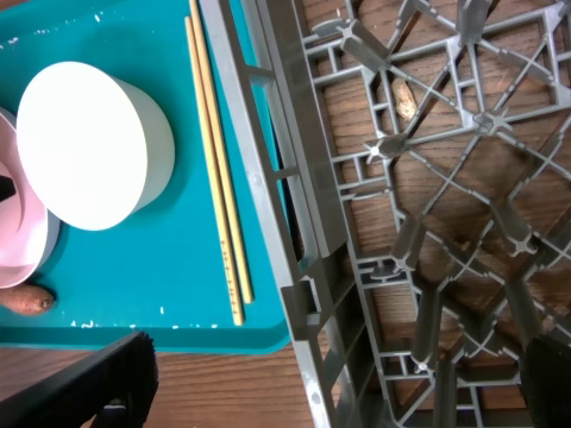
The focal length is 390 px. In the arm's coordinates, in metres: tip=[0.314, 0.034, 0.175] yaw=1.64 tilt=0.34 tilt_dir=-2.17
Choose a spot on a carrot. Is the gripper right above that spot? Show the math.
Carrot: at (25, 297)
Going straight down, the gripper lands at: (408, 209)
Offset right in the image: about -0.357 m
Offset up in the image: about -0.108 m
Image right, in the arm's axes = (cos(yaw), sin(yaw)) = (cos(1.64), sin(1.64)) = (-0.069, 0.998)
Image up, in the arm's axes = (-sin(yaw), cos(yaw)) = (-0.998, -0.069)
Move = offset right * image right + offset up * image up = -0.357 * (-0.069, 0.998) + (-0.108) * (-0.998, -0.069) = (0.132, -0.349) m
New position = tip + move = (0.314, 0.034) + (0.132, -0.349) = (0.446, -0.315) m
Length of the move = sqrt(0.132^2 + (-0.349)^2) = 0.373 m
Lined up (within 0.02 m)? 0.373 >= 0.02, so no
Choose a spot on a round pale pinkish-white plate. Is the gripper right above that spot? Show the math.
Round pale pinkish-white plate: at (1, 269)
Going straight down, the gripper lands at: (408, 209)
Offset right in the image: about -0.399 m
Offset up in the image: about -0.087 m
Image right, in the arm's axes = (cos(yaw), sin(yaw)) = (cos(1.64), sin(1.64)) = (-0.069, 0.998)
Image up, in the arm's axes = (-sin(yaw), cos(yaw)) = (-0.998, -0.069)
Move = offset right * image right + offset up * image up = -0.399 * (-0.069, 0.998) + (-0.087) * (-0.998, -0.069) = (0.114, -0.392) m
New position = tip + move = (0.314, 0.034) + (0.114, -0.392) = (0.428, -0.358) m
Length of the move = sqrt(0.114^2 + (-0.392)^2) = 0.408 m
Lined up (within 0.02 m)? 0.408 >= 0.02, so no
